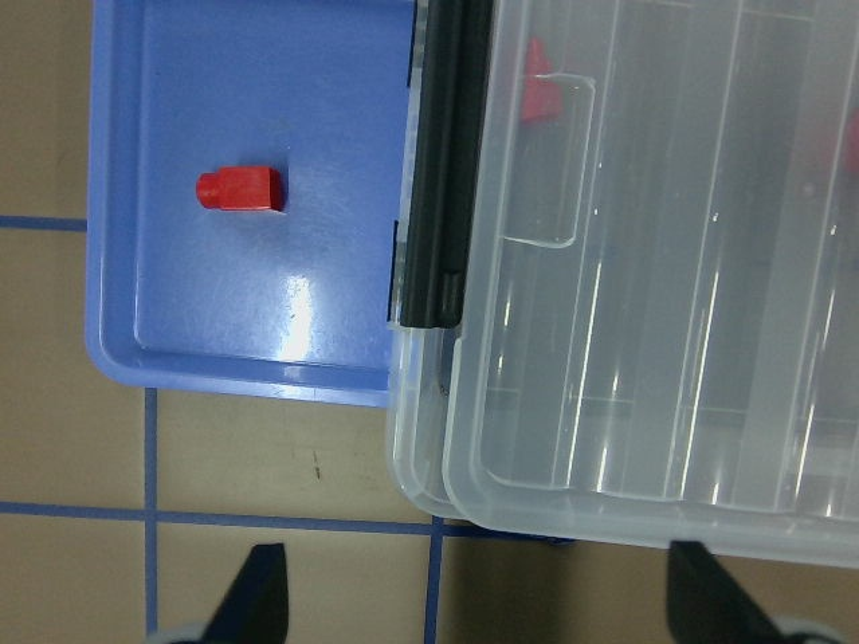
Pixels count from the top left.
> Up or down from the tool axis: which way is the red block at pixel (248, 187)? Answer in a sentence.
Move the gripper up.
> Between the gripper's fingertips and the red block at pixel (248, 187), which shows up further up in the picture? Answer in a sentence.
The red block at pixel (248, 187) is further up in the picture.
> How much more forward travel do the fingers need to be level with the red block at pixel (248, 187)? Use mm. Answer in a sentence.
The red block at pixel (248, 187) is 310mm ahead.
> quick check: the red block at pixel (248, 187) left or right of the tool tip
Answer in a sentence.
I'm going with left.
